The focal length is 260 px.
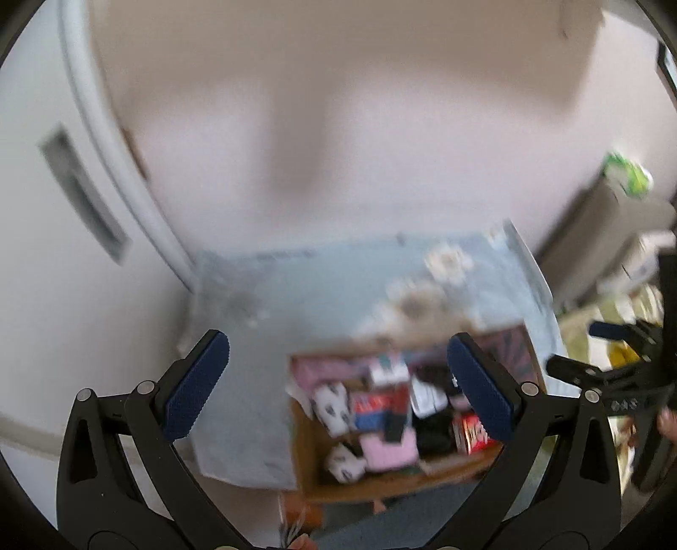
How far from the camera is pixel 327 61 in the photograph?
24.0cm

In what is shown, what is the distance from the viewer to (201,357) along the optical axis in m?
0.085

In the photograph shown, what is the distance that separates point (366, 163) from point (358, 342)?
0.282m

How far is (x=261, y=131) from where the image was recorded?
31.1 cm

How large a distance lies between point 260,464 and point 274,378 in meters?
0.140

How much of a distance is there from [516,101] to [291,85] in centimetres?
36.0

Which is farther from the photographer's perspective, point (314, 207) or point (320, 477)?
point (314, 207)

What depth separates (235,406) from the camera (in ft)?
1.107

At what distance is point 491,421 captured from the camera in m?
0.068

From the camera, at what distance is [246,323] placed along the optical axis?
0.404 metres

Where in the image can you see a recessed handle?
[81,190]

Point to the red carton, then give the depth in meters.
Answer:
[473,431], 0.314 meters

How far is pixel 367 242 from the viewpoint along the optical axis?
1.654ft

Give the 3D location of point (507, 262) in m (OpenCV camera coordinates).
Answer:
(0.388, -0.042, 0.502)

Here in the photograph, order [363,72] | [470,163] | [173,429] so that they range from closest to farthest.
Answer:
[173,429] < [363,72] < [470,163]

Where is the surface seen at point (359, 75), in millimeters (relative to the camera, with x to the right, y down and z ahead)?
(29, -267, 259)

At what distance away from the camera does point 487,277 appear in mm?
491

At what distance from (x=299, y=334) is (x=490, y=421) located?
1.163 ft

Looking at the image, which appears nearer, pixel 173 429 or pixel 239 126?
pixel 173 429
